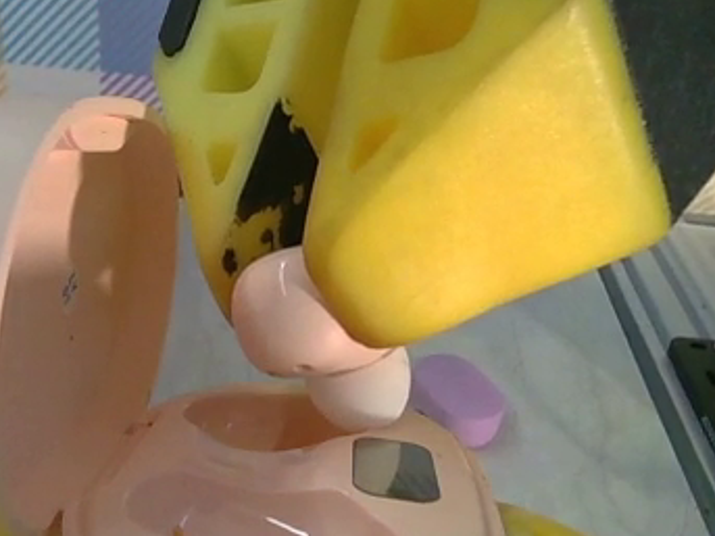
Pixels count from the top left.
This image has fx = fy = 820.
- What is the Euclidean distance between the spot at column 167, row 44 and the spot at column 442, row 480? Answer in mm.
- 66 mm
- What distance is the spot at column 167, row 44 from the camera at? Answer in mm.
- 106 mm
- What's the z-distance of the spot at column 357, row 111 from the camera? Answer in mm.
- 80 mm
- Find the real distance, not the image one, between the spot at column 357, row 111 and the spot at column 365, row 439. Answer in mm.
- 33 mm
- i need the depth for the spot at column 297, row 330
Answer in mm.
- 79 mm
- What distance separates the spot at column 28, row 249 from the camera? Answer in mm.
- 67 mm
